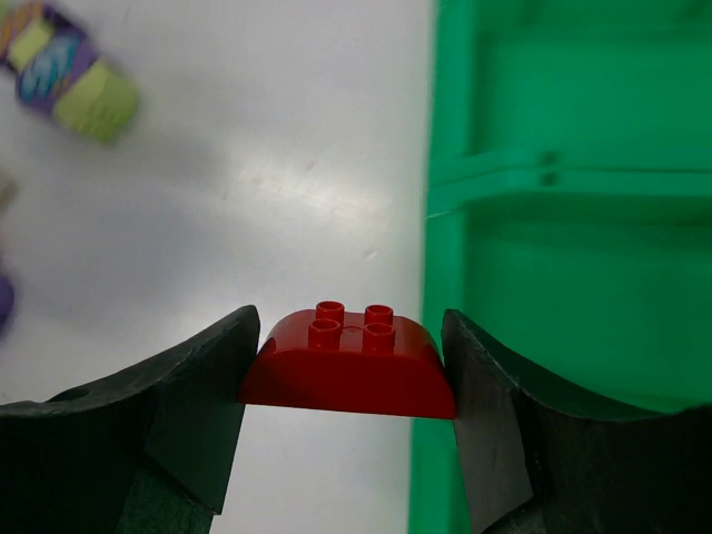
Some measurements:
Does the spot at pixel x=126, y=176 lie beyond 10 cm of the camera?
yes
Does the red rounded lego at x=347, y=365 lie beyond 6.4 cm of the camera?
yes
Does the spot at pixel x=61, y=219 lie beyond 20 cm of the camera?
yes
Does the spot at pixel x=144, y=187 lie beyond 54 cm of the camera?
no
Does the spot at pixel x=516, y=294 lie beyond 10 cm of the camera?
yes
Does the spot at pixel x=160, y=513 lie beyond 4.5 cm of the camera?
yes
